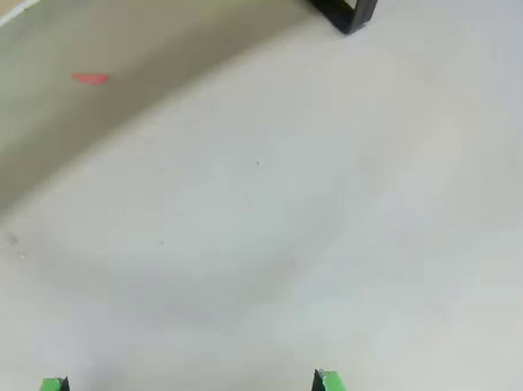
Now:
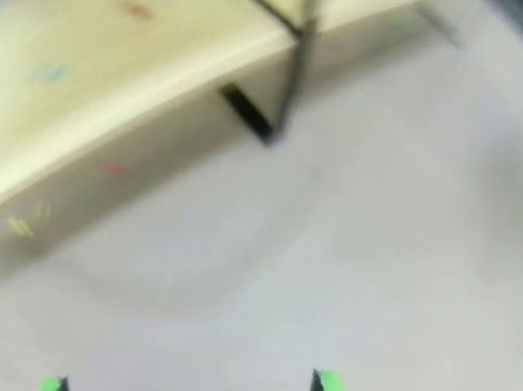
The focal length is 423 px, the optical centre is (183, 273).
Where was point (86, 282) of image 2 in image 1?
[56, 267]
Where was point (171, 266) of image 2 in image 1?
[197, 234]
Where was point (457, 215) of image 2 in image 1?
out of view
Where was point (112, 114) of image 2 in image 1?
out of view
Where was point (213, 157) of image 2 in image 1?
[260, 48]
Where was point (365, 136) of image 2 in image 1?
[485, 30]
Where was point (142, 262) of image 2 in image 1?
[147, 229]
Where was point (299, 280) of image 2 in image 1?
[414, 255]
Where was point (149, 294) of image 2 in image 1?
[160, 284]
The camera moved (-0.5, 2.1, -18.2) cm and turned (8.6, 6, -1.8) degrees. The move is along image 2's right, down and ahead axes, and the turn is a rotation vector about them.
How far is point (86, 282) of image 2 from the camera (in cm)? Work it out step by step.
Match in image 1: (56, 267)
Lens distortion: small
Corrected for the turn = (56, 267) rotated by (-8.6, -6, 1.8) degrees = (4, 327)
Disparity in x = 4 - 86 = -82 px
Pixels from centre = 4 - 183 = -179 px
Depth = (focal length * move right - pixels from centre * move ahead) / disparity = (423 * (-0.5) - (-179) * (-18.2)) / (-82) = (-211.5 - 3257.8) / (-82) = -3469.3 / (-82) = 42.3 cm
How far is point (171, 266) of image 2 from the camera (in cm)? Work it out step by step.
Match in image 1: (197, 234)
Lens distortion: small
Corrected for the turn = (197, 234) rotated by (-8.6, -6, 1.8) degrees = (153, 297)
Disparity in y = 297 - 266 = 31 px
Pixels from centre = 297 - 273 = 24 px
Depth = (focal length * move down - pixels from centre * move ahead) / disparity = (423 * 2.1 - 24 * (-18.2)) / 31 = (888.3 - (-436.8)) / 31 = 1325.1 / 31 = 42.7 cm
